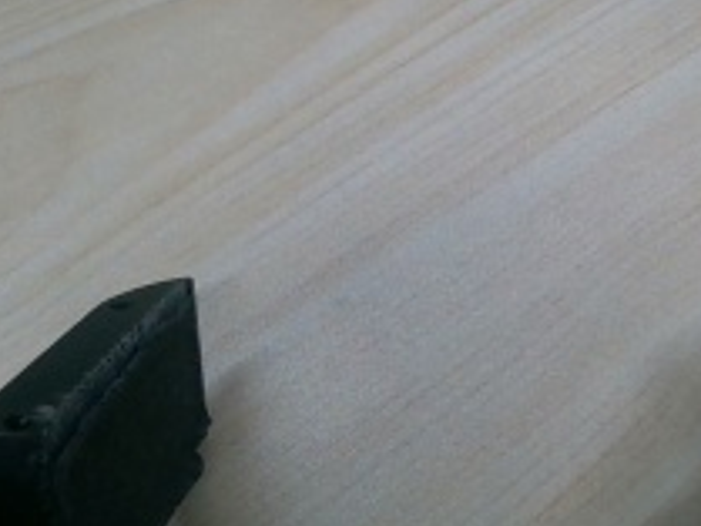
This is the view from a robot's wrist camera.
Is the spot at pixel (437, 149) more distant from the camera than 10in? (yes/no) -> no
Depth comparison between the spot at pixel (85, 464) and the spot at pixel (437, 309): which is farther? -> That would be the spot at pixel (437, 309).
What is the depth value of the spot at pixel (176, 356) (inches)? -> Depth: 3.3in.
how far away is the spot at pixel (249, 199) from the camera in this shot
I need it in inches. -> The camera is 5.1in from the spot at pixel (249, 199).
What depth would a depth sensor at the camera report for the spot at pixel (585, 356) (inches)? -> I'd estimate 4.3in.
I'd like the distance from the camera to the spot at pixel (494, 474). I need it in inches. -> About 4.1in from the camera.
